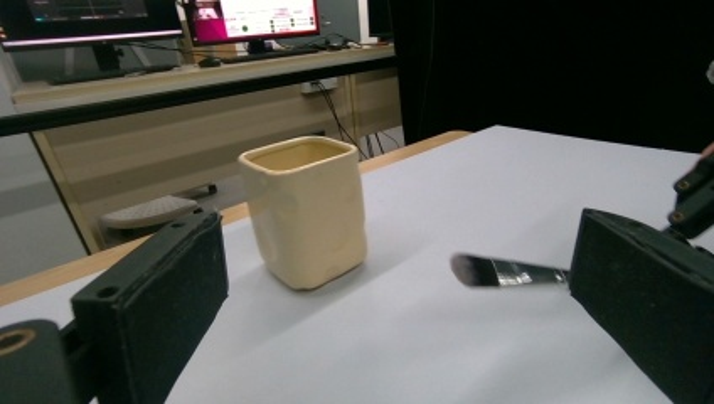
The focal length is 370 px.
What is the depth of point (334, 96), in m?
1.689
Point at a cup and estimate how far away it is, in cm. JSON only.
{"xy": [298, 172], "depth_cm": 25.7}
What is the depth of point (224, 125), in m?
1.434
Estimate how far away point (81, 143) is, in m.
1.179
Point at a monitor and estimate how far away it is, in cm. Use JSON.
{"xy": [224, 21], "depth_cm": 164.7}
